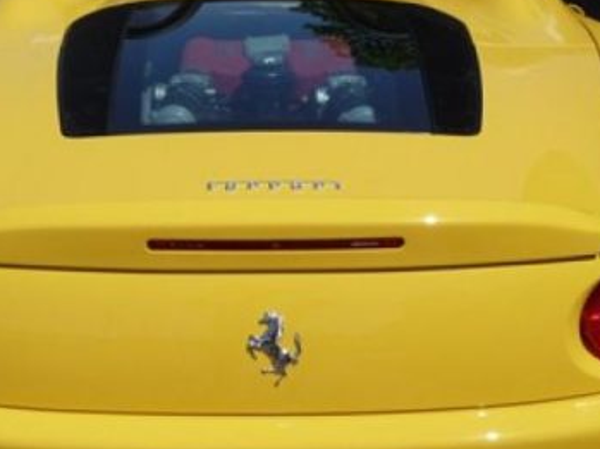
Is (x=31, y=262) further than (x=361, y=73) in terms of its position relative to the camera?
No

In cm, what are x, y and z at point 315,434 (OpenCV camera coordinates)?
(3, 37, 222)

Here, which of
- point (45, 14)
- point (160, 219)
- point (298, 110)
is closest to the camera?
point (160, 219)

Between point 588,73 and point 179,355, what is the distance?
121 centimetres

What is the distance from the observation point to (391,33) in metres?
3.00

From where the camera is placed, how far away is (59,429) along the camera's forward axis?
221 cm

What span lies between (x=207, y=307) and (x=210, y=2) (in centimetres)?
125

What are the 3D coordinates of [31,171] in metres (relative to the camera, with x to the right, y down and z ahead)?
(-0.50, -0.10, 2.33)

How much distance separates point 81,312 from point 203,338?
0.72ft

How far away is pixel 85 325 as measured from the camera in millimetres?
2188

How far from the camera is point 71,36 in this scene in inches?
118

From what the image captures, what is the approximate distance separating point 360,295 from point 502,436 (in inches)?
14.2

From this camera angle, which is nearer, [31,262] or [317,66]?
[31,262]

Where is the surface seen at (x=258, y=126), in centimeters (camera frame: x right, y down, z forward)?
(-8, -19, 251)

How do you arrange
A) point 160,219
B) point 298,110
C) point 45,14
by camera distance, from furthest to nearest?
point 45,14 > point 298,110 > point 160,219

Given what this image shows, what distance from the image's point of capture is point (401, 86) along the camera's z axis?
2.71m

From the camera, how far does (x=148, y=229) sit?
7.11ft

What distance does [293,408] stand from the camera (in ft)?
7.33

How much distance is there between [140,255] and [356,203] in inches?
15.3

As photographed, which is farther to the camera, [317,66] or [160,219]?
[317,66]

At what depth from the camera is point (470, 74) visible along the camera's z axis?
2.75 meters

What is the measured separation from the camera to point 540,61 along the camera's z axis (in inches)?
114

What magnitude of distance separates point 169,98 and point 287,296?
2.18ft
